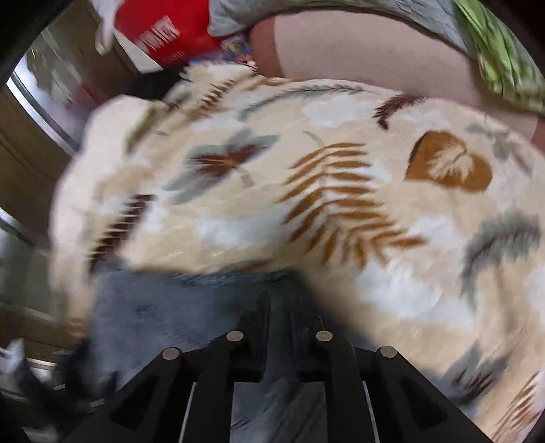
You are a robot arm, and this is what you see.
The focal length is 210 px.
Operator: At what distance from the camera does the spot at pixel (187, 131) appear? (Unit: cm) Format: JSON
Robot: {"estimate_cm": 33.0}
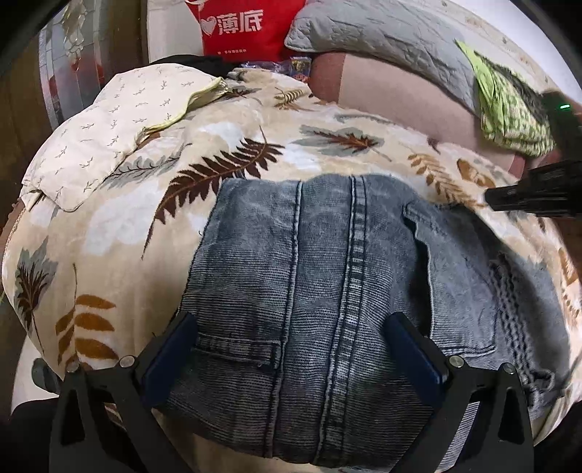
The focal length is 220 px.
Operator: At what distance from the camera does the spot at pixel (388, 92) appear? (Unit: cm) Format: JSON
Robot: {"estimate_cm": 44.9}
